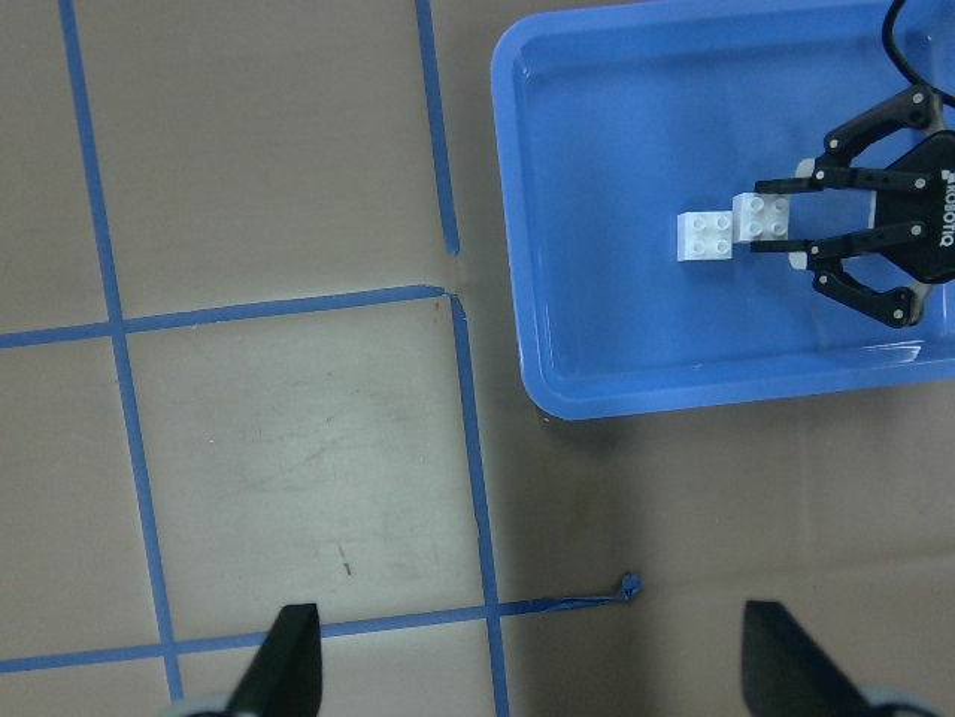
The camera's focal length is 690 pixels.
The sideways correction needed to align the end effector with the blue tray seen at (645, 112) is 4 inches right.
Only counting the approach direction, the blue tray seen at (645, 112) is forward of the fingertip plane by 13 inches.
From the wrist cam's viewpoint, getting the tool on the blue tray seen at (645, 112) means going up.
